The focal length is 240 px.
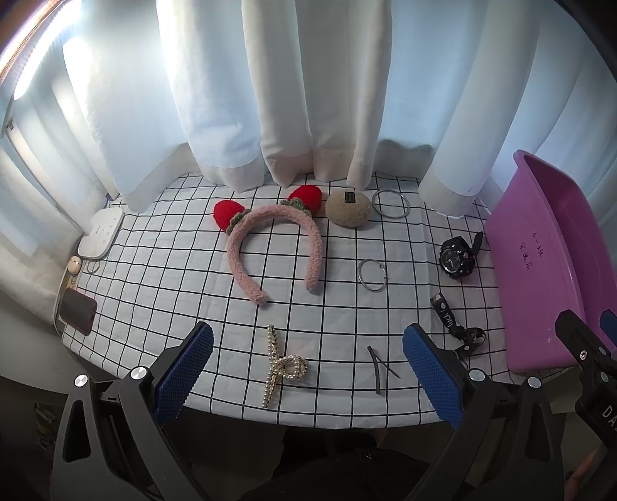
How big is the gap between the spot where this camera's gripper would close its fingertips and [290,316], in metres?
0.207

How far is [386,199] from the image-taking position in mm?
430

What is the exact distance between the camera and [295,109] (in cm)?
31.2

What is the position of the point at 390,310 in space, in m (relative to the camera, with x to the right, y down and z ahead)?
(0.120, 0.078, 0.328)

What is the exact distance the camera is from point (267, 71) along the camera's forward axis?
0.774 ft

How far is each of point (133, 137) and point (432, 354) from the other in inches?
20.77

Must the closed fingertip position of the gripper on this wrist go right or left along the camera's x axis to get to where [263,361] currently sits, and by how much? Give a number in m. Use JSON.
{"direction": "left", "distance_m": 0.061}

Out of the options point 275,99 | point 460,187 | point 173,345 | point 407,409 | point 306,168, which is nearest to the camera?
point 407,409

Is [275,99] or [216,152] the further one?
[216,152]

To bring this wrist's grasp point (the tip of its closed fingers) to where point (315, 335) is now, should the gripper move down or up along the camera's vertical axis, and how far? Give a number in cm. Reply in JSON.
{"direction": "down", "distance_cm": 7.3}

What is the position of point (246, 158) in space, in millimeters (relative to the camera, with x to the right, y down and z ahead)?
(-109, -176, 385)

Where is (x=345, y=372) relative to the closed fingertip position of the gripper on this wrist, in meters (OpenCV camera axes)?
(0.050, 0.119, 0.160)

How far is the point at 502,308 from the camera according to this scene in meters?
0.309

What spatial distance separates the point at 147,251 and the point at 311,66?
1.427 feet

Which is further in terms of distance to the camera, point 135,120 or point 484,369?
point 135,120

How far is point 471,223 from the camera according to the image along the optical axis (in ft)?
1.314

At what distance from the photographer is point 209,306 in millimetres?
339

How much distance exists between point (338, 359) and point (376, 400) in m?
0.080

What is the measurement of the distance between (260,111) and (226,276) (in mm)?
261

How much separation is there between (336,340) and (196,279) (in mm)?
241

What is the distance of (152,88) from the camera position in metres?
0.280

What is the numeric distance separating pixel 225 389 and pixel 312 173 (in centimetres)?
42.2

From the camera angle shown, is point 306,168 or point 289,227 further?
point 306,168

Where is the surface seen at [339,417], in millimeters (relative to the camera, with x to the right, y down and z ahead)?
(40, 206, 254)

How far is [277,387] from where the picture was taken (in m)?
0.282

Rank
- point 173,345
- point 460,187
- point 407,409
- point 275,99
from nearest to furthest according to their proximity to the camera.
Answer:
1. point 407,409
2. point 275,99
3. point 173,345
4. point 460,187

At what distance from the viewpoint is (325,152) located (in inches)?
15.44
